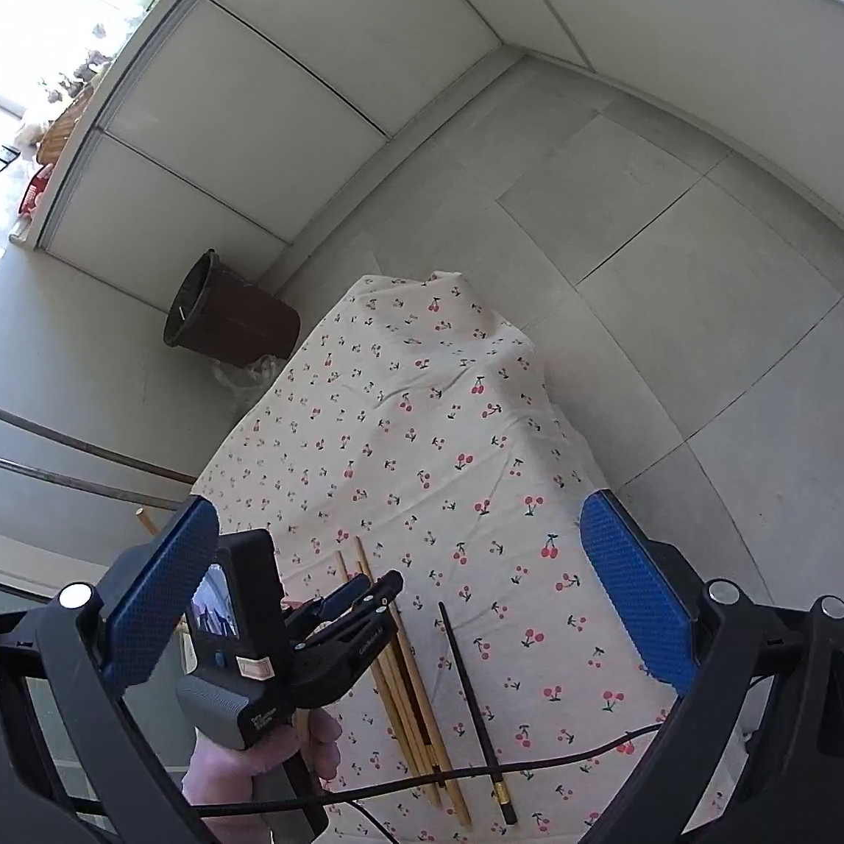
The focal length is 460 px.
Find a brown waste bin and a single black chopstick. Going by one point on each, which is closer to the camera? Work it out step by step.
Brown waste bin: at (228, 321), depth: about 101.7 cm
Single black chopstick: at (471, 681), depth: about 27.8 cm
Comparison: 27.8 < 101.7
Answer: single black chopstick
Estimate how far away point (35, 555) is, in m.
0.487
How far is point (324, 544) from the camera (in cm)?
43.6
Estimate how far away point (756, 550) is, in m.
0.355
